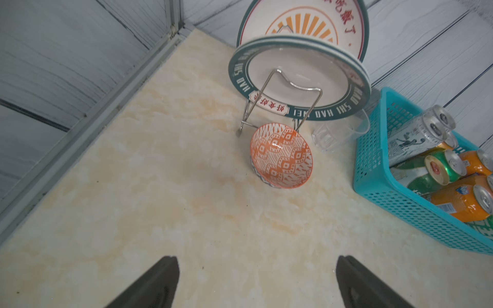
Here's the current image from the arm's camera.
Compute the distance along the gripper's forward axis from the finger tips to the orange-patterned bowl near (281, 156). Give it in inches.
around 9.6 inches
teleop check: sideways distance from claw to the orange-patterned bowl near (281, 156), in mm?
57 millimetres right
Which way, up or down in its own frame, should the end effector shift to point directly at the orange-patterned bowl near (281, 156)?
down
